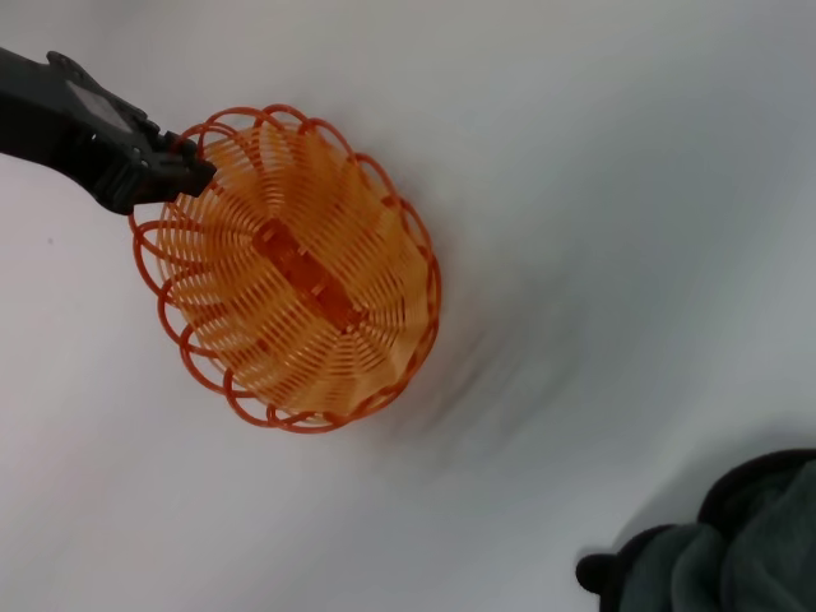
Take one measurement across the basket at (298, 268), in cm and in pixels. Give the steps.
Physical span ≈ 12.5 cm
Edge pixels: (169, 335), (404, 200)
Span in the image = √((404 - 169)² + (335 - 200)²) = 271 px
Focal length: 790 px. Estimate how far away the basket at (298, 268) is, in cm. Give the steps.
Depth = focal length · physical span / span in the image = 790 · 12.5 / 271 = 36.4 cm
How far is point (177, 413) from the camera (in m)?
0.377
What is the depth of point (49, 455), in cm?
38.9
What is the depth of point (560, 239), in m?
0.348
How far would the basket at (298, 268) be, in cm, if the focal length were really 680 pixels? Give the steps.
Depth = focal length · physical span / span in the image = 680 · 12.5 / 271 = 31.4 cm
